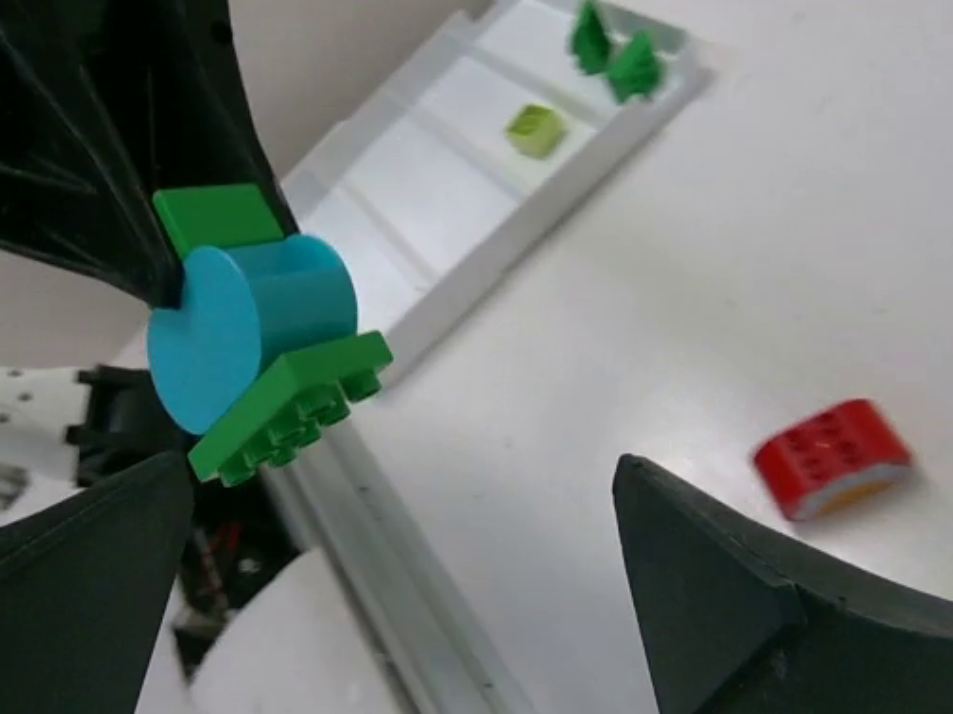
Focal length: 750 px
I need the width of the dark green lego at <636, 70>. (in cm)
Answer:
4.1 centimetres
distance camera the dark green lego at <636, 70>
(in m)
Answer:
0.536 metres.
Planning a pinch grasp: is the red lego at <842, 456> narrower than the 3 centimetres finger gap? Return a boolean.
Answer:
false
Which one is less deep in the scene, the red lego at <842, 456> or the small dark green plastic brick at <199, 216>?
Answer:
It looks like the small dark green plastic brick is nearer.
